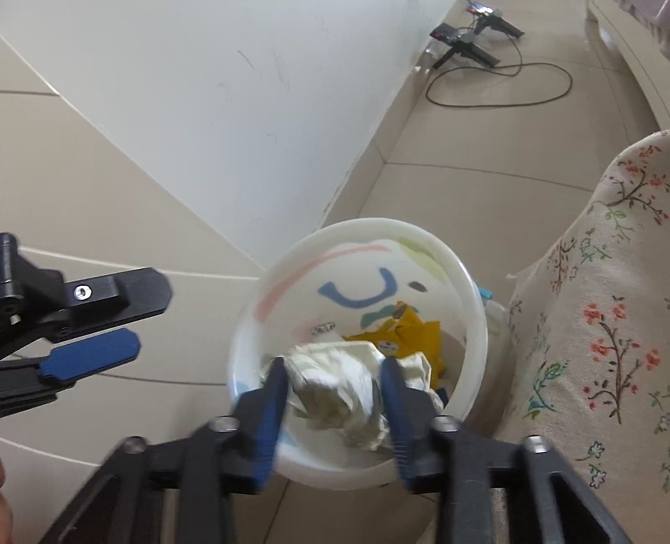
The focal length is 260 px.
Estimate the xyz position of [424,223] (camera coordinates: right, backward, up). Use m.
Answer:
(0.205, -0.613, 0.130)

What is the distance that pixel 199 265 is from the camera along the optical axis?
0.888 ft

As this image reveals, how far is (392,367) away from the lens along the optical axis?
0.11 metres

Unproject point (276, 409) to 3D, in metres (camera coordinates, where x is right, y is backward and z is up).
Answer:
(-0.022, -0.089, -0.047)

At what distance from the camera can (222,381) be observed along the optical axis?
30.4 cm

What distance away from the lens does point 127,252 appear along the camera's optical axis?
20.4 cm

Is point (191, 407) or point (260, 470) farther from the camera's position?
point (191, 407)

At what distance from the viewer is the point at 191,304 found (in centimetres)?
26.4

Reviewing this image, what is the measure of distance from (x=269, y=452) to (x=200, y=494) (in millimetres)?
30

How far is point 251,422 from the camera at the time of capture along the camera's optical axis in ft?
0.25

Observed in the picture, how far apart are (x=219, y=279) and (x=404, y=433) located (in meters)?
0.27

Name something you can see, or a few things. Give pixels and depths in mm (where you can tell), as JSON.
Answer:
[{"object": "looping cable", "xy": [500, 102]}, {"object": "yellow packet", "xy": [402, 339]}, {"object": "paper wad", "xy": [339, 385], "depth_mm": 106}, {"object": "floral cloth", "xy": [607, 293]}, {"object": "bin", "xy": [369, 224]}]

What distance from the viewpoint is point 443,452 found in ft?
0.21

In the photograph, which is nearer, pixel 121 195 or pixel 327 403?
pixel 327 403

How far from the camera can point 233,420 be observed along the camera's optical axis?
0.243 feet

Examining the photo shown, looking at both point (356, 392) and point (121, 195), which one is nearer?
point (356, 392)

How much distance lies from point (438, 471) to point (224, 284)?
0.29 metres

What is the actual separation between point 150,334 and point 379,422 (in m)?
0.23
